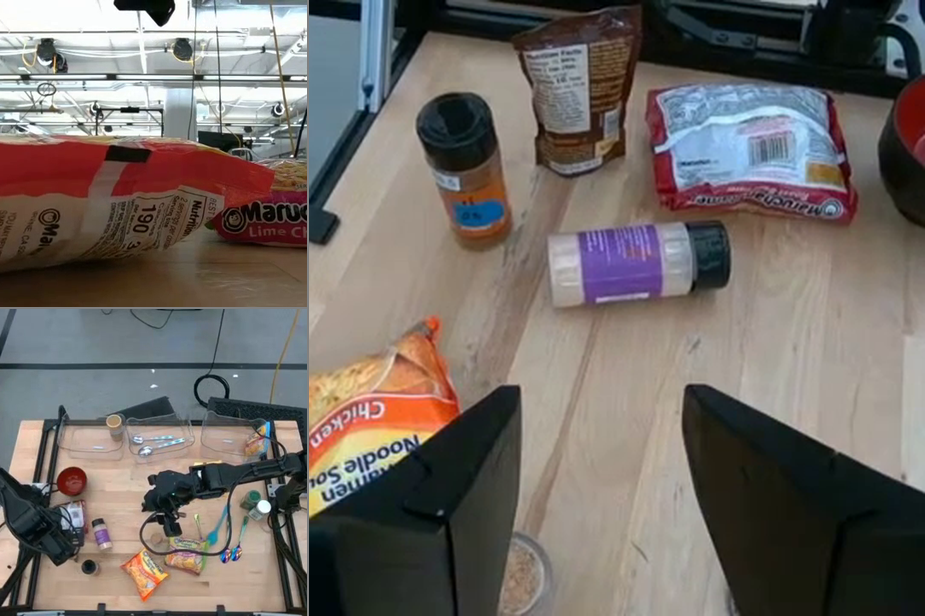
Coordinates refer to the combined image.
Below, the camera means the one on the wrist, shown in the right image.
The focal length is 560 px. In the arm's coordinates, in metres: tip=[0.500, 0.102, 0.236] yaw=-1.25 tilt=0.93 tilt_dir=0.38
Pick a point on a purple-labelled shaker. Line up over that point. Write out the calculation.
Purple-labelled shaker: pixel (640, 262)
Spot straight below the gripper: (600, 571)
Offset right in the picture ≈ 0.032 m
Offset up in the picture ≈ 0.164 m
Picture right, in the arm's axes = (cos(yaw), sin(yaw)) = (cos(-1.25), sin(-1.25)) = (0.315, -0.949)
Picture up, in the arm's axes = (-sin(yaw), cos(yaw)) = (0.949, 0.315)
Move = offset right × picture right + offset up × picture up = 0.032 × (0.315, -0.949) + 0.164 × (0.949, 0.315) = (0.166, 0.021) m
Goal = tip + move = (0.500, 0.102) + (0.166, 0.021) = (0.666, 0.123) m
Distance to move = √(0.166² + 0.021²) = 0.167 m
Lined up already (within 0.02 m)? 0.167 ≥ 0.02, so no
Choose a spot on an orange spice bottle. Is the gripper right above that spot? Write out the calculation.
Orange spice bottle: pixel (467, 166)
Spot straight below the gripper: (600, 571)
Offset right in the picture ≈ -0.068 m
Offset up in the picture ≈ 0.205 m
Picture right, in the arm's axes = (cos(yaw), sin(yaw)) = (cos(-1.25), sin(-1.25)) = (0.315, -0.949)
Picture up, in the arm's axes = (-sin(yaw), cos(yaw)) = (0.949, 0.315)
Move = offset right × picture right + offset up × picture up = -0.068 × (0.315, -0.949) + 0.205 × (0.949, 0.315) = (0.173, 0.129) m
Goal = tip + move = (0.500, 0.102) + (0.173, 0.129) = (0.673, 0.231) m
Distance to move = √(0.173² + 0.129²) = 0.216 m
Lined up (within 0.02 m)? 0.216 ≥ 0.02, so no
